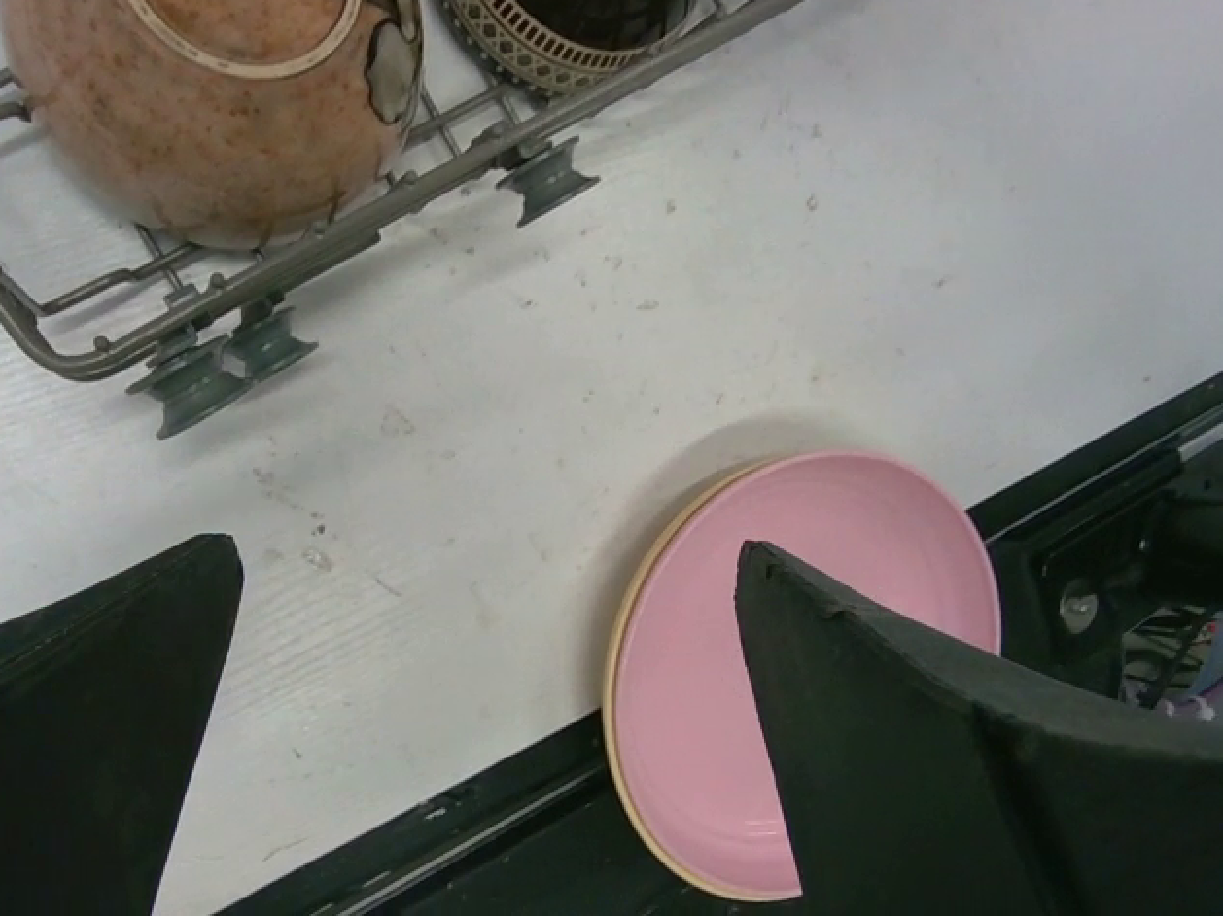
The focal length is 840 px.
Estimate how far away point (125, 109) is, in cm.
22.8
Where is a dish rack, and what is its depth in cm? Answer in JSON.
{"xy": [207, 362], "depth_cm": 21.5}
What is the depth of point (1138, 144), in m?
0.48
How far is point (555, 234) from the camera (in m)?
0.35
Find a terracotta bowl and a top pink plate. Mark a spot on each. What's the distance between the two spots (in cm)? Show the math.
Terracotta bowl: pixel (218, 90), depth ≈ 22.4 cm
Top pink plate: pixel (848, 508), depth ≈ 38.0 cm
Offset in the image plane ≈ 26.0 cm
Depth offset = 38.0 − 22.4 = 15.6 cm
Total distance = √(offset in the image plane² + depth offset²) = √(26.0² + 15.6²) = 30.3 cm
